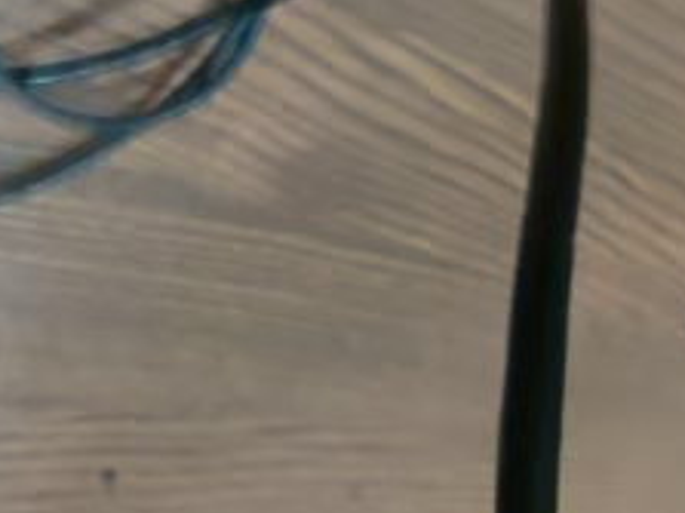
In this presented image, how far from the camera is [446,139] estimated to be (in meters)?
0.376

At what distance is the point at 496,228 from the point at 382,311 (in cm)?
5.9

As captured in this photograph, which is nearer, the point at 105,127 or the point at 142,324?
the point at 105,127

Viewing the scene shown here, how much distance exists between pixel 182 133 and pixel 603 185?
197 millimetres

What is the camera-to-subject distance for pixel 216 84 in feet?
1.044

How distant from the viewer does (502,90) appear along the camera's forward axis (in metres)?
0.373

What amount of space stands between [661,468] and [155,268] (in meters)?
0.425

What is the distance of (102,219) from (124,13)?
6.5 cm

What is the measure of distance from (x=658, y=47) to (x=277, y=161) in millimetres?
167

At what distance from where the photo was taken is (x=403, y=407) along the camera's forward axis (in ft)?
1.506

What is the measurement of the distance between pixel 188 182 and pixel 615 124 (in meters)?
0.184

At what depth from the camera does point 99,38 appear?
29.5cm

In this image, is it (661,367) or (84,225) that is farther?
(661,367)

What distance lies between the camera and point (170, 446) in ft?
1.311

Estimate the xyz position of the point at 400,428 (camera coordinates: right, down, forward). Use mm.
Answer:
(28, 81, 467)

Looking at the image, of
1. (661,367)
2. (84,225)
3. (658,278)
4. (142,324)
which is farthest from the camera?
(661,367)

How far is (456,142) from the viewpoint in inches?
14.89

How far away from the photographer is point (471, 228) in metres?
0.410

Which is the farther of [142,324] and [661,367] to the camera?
[661,367]

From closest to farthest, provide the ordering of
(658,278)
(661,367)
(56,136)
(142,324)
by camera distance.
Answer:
(56,136)
(142,324)
(658,278)
(661,367)

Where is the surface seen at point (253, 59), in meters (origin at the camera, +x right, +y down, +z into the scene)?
(-0.025, -0.058, 0.320)

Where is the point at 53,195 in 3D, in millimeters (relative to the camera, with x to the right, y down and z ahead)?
(-82, -17, 315)

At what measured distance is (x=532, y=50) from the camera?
1.215 feet
